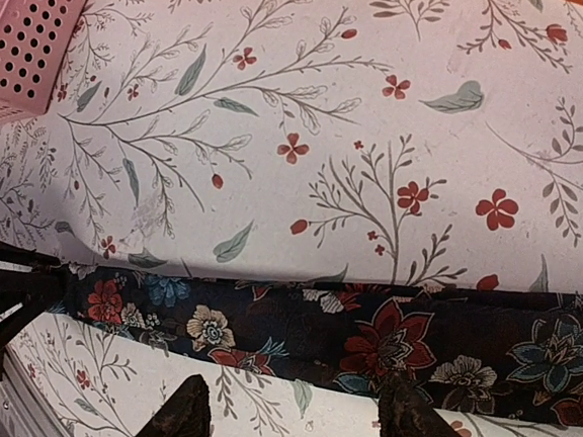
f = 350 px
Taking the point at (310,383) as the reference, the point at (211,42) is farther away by 1.9 in.
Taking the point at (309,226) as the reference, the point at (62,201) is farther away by 2.9 in.
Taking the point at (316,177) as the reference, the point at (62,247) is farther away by 2.7 in.
